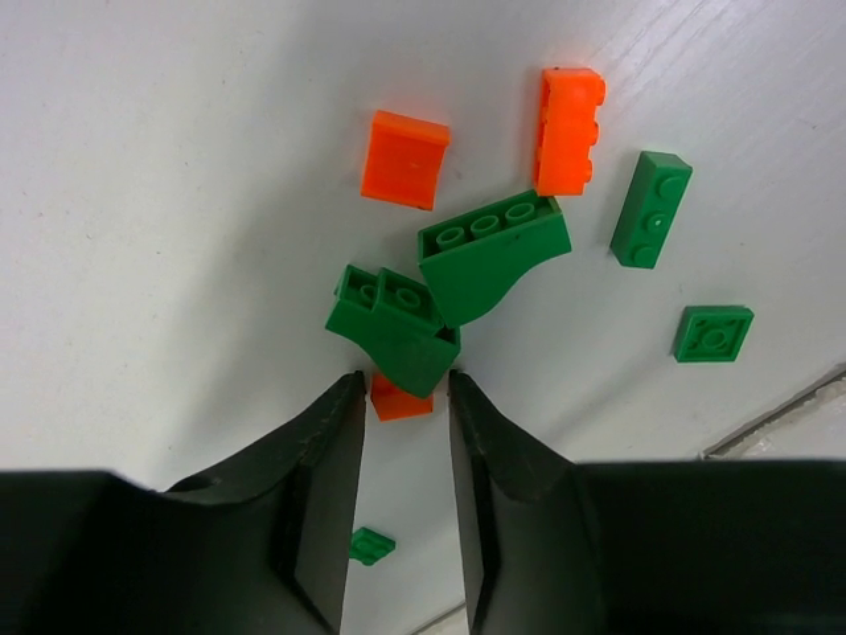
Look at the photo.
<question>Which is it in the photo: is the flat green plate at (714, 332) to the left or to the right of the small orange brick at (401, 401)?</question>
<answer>right</answer>
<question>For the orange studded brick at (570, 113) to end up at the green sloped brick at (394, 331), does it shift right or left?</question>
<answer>left</answer>
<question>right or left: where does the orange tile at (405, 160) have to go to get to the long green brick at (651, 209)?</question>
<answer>right</answer>
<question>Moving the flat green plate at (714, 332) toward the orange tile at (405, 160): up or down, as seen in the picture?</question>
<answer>up</answer>
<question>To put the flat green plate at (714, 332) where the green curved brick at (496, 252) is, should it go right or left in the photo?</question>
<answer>left</answer>
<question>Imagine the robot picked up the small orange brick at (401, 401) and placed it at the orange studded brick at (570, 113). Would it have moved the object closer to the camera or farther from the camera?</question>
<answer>closer</answer>
